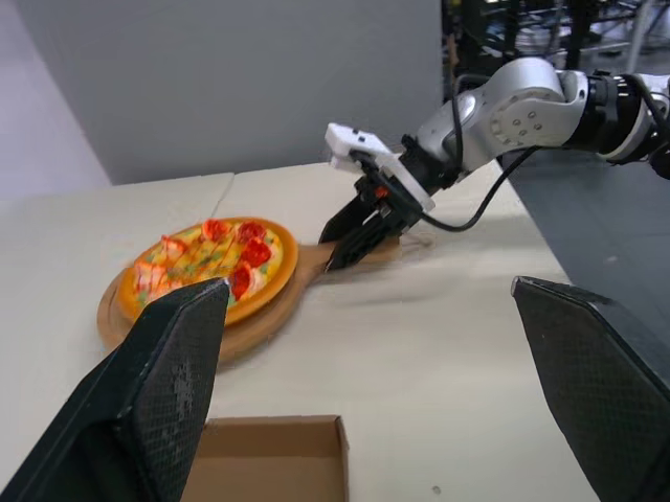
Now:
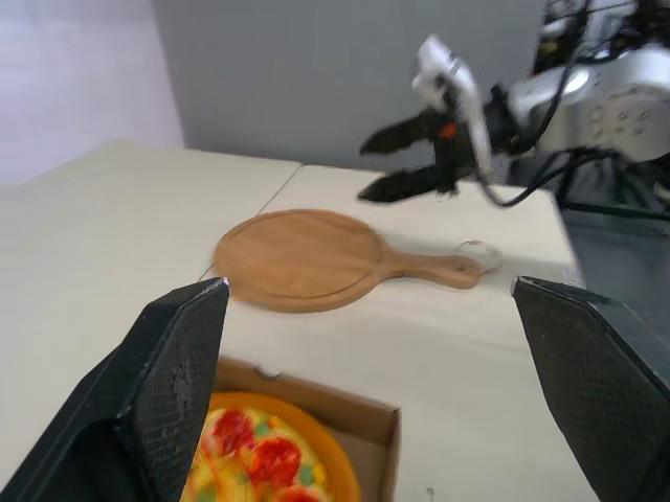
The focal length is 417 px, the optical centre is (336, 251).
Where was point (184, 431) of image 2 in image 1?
on the gripper
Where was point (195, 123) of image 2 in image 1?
[114, 156]
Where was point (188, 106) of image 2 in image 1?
[102, 139]
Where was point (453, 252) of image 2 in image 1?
hidden
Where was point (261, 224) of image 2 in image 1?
hidden
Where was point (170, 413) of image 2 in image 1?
on the gripper
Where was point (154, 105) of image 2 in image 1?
[64, 146]
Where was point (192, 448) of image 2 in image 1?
on the gripper
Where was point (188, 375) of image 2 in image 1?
on the gripper
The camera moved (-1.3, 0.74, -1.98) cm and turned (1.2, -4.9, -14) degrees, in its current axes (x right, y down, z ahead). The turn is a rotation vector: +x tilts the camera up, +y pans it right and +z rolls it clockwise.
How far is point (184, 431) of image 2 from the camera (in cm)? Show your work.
In image 1: it moves with the camera, so can't triangulate
Depth by eye ≈ 7.3 cm
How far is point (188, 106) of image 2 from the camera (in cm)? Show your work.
In image 1: (102, 139)
Lens distortion: small
Corrected for the turn = (102, 139) rotated by (-1.2, 4.9, 14) degrees = (179, 106)
Shift in x = 179 - 188 = -9 px, too small to triangulate
Depth by eye ≈ 81.1 cm
